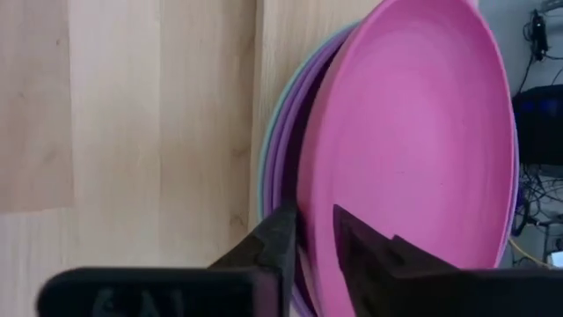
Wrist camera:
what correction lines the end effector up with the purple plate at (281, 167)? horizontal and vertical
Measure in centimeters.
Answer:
Left by 1.1 cm, then up by 1.3 cm.
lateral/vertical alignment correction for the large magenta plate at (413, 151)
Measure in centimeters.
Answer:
Right by 6.7 cm, then up by 0.1 cm.
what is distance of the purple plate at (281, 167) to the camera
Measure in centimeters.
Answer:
Approx. 11.4 cm.
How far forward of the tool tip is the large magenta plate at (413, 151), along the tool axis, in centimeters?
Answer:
Approx. 6.5 cm.
